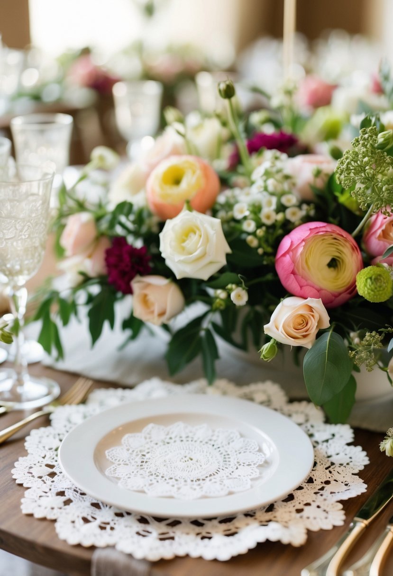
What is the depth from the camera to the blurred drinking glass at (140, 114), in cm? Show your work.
Edges: (128, 80), (132, 158)
True size across the line of sight ≈ 21.3 cm
Size in pixels = √((132 − 128)² + (158 − 80)²) = 78 px
Focal length ≈ 640 px
Depth = focal length × true size / size in pixels = 640 × 21.3 / 78 = 174.8 cm
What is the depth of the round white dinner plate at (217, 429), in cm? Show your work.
Edges: (58, 455), (313, 455)
True size across the line of sight ≈ 26.1 cm
Size in pixels = 313 − 58 = 255 px
Depth = focal length × true size / size in pixels = 640 × 26.1 / 255 = 65.5 cm
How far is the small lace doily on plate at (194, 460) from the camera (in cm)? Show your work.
Edges: (105, 451), (263, 464)
True size across the line of sight ≈ 16.1 cm
Size in pixels = √((263 − 105)² + (464 − 451)²) = 159 px
Depth = focal length × true size / size in pixels = 640 × 16.1 / 159 = 64.8 cm
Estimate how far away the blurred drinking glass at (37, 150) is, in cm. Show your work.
Edges: (54, 113), (54, 188)
True size across the line of sight ≈ 14.0 cm
Size in pixels = 188 − 113 = 75 px
Depth = focal length × true size / size in pixels = 640 × 14.0 / 75 = 119.5 cm
